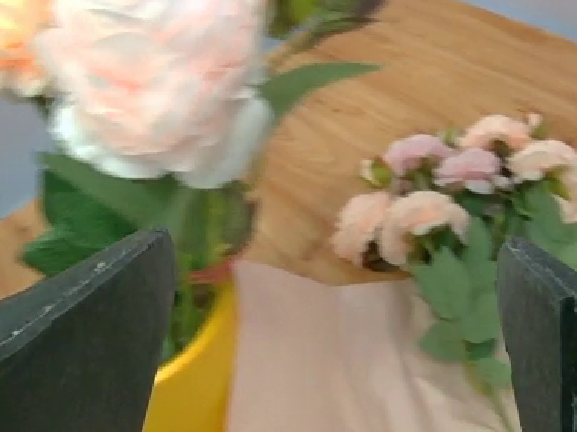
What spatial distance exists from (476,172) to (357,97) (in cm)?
24.6

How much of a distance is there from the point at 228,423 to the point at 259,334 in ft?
0.122

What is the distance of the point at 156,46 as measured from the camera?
0.172 m

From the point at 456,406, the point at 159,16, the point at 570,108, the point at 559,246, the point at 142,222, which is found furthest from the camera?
the point at 570,108

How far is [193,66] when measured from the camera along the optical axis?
0.174 m

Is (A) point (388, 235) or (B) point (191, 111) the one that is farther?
(A) point (388, 235)

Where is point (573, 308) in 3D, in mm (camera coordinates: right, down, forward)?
(42, 14, 94)

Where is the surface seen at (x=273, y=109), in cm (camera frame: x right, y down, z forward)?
(-0.4, -3.2, 19.7)

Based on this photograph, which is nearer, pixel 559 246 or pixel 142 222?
pixel 142 222

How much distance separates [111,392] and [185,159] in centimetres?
7.9

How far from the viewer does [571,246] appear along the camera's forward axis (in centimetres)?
53.0

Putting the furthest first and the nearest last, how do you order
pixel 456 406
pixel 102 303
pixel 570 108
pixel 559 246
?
1. pixel 570 108
2. pixel 559 246
3. pixel 456 406
4. pixel 102 303

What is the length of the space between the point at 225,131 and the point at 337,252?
42.1 centimetres

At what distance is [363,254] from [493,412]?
0.581 feet

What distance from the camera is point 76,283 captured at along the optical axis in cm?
11.4

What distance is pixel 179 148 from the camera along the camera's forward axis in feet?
0.596

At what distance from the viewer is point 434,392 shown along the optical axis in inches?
19.81

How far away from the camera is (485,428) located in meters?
0.477

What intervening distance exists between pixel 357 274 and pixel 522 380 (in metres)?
0.482

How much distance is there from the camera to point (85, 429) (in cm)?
10.9

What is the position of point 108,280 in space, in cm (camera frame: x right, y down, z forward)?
(-3.0, 1.1, 11.6)

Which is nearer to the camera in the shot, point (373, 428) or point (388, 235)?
point (373, 428)

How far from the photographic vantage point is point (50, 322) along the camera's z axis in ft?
0.318
